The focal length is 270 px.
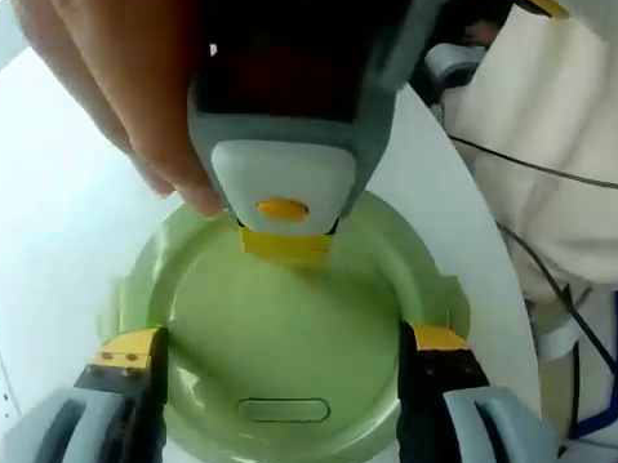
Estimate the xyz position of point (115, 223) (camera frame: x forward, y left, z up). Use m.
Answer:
(0.190, 0.163, 0.005)

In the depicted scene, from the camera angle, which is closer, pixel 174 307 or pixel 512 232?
pixel 174 307

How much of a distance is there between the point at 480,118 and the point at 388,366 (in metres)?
0.305

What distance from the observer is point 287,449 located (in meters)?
0.103

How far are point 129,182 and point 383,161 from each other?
224 millimetres

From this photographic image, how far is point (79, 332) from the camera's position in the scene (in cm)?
16.3

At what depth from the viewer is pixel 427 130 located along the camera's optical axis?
0.240m

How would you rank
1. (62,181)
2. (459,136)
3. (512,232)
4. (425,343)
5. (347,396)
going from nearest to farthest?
(425,343)
(347,396)
(62,181)
(512,232)
(459,136)

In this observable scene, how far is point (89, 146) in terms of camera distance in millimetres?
203

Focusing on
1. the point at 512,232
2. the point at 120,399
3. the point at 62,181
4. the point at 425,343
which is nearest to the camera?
the point at 120,399

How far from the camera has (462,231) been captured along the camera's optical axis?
21.9cm

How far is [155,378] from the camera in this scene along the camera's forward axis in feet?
0.235

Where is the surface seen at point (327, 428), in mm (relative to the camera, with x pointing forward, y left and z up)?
(109, -12, -97)

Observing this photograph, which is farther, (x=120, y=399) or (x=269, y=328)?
(x=269, y=328)

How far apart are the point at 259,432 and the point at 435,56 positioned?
1.854 ft

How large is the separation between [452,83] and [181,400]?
54.5 cm

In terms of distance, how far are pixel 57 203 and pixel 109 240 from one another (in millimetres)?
90

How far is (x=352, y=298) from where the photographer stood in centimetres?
12.6

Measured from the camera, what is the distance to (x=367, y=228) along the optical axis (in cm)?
13.1

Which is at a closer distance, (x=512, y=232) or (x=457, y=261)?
(x=457, y=261)

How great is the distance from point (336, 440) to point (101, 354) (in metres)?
0.112

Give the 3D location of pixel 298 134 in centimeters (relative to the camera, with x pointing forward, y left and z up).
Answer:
(3.5, 0.1, 1.3)

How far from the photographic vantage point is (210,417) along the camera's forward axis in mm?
104
